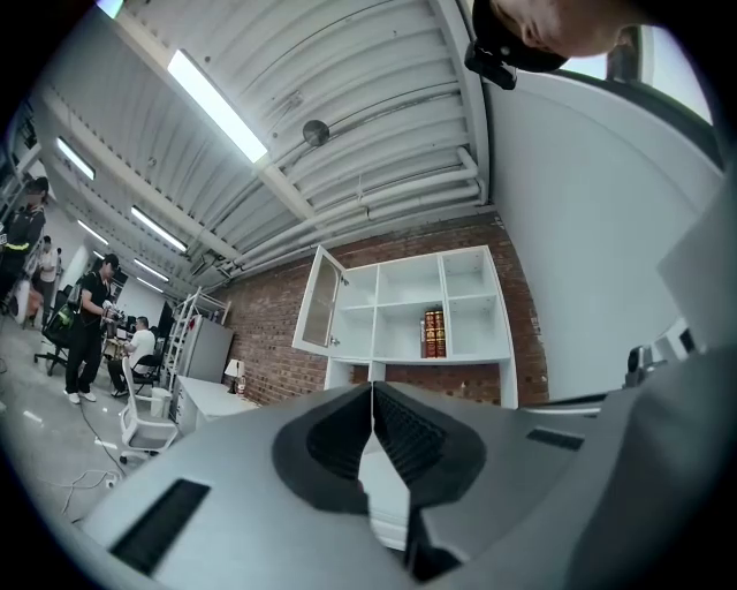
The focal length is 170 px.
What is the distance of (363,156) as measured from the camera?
1374 millimetres

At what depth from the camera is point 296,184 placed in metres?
1.673

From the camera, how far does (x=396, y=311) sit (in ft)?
3.588

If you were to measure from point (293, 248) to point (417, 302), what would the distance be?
5.804 ft

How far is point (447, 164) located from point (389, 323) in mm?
1544

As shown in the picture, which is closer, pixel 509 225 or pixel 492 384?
pixel 492 384

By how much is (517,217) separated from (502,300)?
735 millimetres

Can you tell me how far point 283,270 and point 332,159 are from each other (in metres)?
1.600

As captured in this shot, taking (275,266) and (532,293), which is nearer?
(532,293)

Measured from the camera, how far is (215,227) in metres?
2.216

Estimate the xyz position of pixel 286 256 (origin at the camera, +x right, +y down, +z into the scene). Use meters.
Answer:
(-1.126, -0.523, 2.174)

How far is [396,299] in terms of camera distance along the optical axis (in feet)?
4.217

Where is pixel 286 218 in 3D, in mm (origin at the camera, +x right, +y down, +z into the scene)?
(-1126, -1035, 2094)

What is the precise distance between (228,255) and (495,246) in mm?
3858

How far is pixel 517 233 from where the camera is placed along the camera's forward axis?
40.24 inches

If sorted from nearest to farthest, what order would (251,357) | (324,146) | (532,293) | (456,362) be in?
(456,362)
(532,293)
(324,146)
(251,357)

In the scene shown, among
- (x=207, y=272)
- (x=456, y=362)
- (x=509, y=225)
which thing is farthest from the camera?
(x=207, y=272)

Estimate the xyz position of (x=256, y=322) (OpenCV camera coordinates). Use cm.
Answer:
(-154.6, 36.4, 210.7)

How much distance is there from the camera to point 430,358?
2.611 feet

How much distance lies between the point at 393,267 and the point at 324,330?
62.1 cm

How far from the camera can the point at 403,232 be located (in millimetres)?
1661

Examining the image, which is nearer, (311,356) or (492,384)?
(492,384)

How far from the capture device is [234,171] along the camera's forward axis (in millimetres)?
1423
